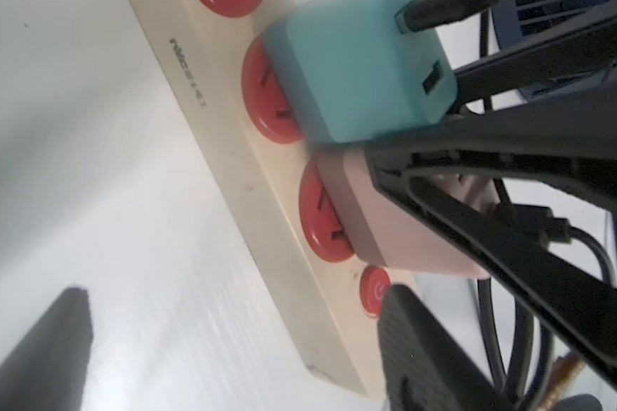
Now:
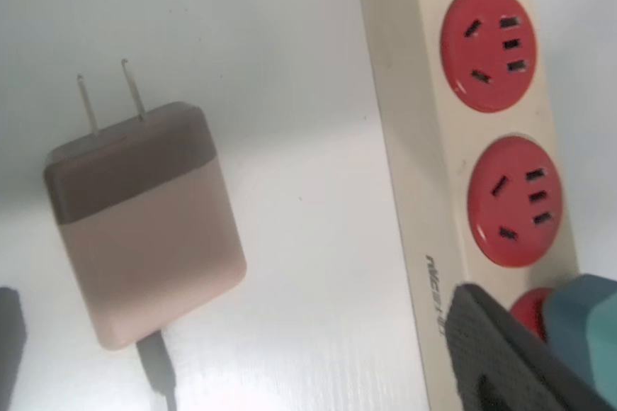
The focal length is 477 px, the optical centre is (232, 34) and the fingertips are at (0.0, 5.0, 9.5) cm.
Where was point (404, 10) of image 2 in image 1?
out of view
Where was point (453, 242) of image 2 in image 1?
[181, 9]
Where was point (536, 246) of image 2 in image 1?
out of view
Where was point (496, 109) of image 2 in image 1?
out of view
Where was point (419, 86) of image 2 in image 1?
out of view
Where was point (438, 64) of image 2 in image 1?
out of view
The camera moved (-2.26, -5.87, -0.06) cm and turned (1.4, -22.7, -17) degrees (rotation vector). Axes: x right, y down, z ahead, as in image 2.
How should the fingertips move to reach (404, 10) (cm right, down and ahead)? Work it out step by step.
Match in image 1: out of view, so can't triangulate
Depth ~ 14.8 cm
Right of the camera = (x - centre x) * depth / focal length = (404 - 232) * 14.8 / 477 = 5.3 cm
Down from the camera = (y - centre y) * depth / focal length = (10 - 34) * 14.8 / 477 = -0.7 cm
From the fingertips = (right, down, depth) - fingertips = (5.3, -0.7, 14.8) - (0.0, 5.0, 9.5) = (5.3, -5.7, 5.3) cm
Between the fingers? no
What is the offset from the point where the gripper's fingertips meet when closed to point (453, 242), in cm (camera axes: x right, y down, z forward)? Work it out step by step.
Match in image 1: (181, 9)
Lens distortion: small
With the camera's turn undone = (181, 9) rotated by (-1.4, 22.7, 17) degrees = (380, 34)
Parallax in y = 34 - 242 = -208 px
Pixels from centre = 34 - 34 = 0 px
Depth = (focal length * move down - pixels from centre * move ahead) / parallax = (477 * (-5.87) - 0 * (-0.06)) / (-208) = (-2799.99 - 0) / (-208) = -2799.99 / (-208) = 13.5 cm
Right of the camera ~ 6.2 cm
Down from the camera ~ 5.5 cm
From the fingertips = (right, down, depth) - fingertips = (6.2, 5.5, 13.5) - (0.0, 5.0, 9.5) = (6.2, 0.5, 4.0) cm
Between the fingers? no
